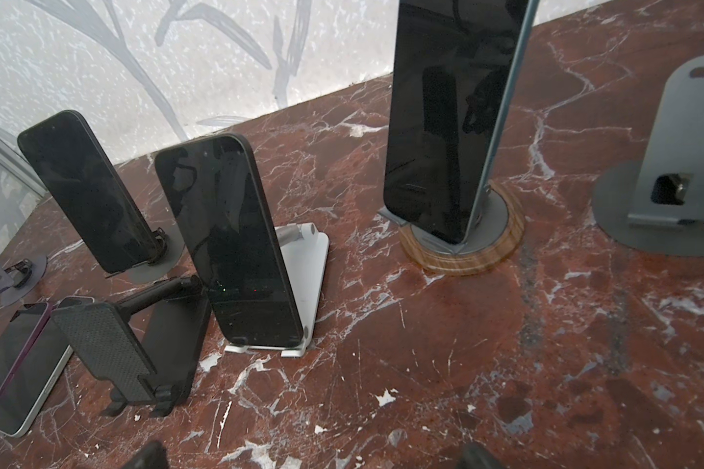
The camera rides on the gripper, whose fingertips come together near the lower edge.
From the fingertips, the distance to the white stand at (308,277) comes to 20.1 cm.
The wood-rimmed stand at (507,246) is located 21.9 cm from the end effector's fingertips.
The bare grey stand at (689,175) lies ahead of the gripper tips, along the gripper axis, by 11.9 cm.
According to the wrist camera, the bare grey stand at (689,175) sits relative to the claw's center line at 4.8 cm up.
Measured against the claw, the bare grey stand at (689,175) lies right.
